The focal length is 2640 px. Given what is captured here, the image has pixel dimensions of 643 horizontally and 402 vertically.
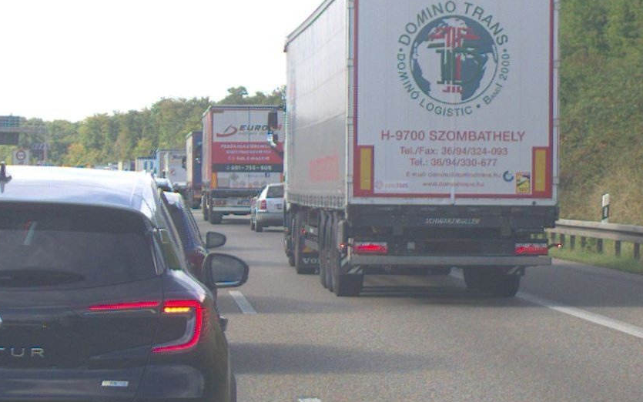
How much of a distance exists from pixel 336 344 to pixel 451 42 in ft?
25.2

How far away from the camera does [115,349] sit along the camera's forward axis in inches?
355

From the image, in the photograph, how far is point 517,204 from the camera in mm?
31403

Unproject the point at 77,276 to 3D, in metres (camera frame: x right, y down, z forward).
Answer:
(-0.86, 0.26, 9.22)

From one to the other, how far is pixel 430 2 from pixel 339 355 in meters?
9.22

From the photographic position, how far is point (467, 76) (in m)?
31.3

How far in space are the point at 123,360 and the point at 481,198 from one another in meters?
22.5

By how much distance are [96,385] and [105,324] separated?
0.22m

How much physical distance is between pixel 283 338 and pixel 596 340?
3015 millimetres

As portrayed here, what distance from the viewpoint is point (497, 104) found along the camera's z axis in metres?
31.3

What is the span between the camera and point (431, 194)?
31.3 m

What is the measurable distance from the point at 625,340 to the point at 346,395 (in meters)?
7.26

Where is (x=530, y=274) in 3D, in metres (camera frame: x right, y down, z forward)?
(2.66, 0.93, 33.88)

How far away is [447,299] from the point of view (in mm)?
33007

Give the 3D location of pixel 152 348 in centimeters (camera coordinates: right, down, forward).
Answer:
(-58, 50, 903)

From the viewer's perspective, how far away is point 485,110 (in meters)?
31.3

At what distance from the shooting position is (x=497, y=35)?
103 ft

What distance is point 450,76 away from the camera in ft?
103
